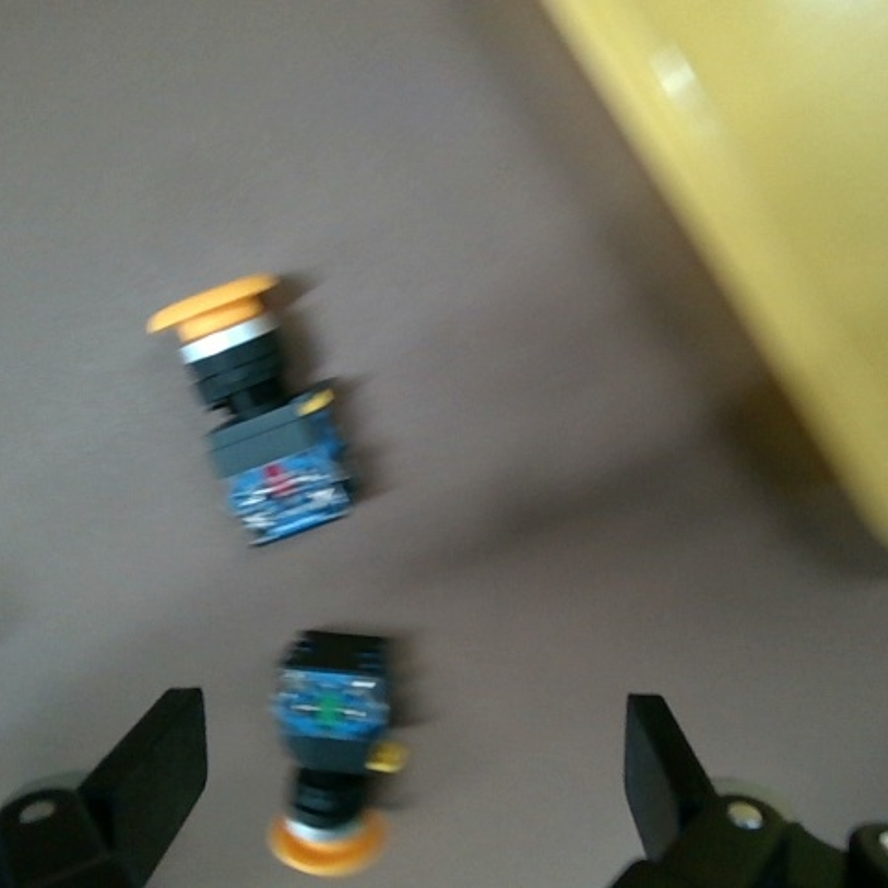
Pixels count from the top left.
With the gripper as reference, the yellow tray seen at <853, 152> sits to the right.
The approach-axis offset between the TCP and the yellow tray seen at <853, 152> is 7.1 centimetres.
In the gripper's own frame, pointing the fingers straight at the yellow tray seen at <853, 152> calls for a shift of 13.0 centimetres to the right and 14.3 centimetres up.
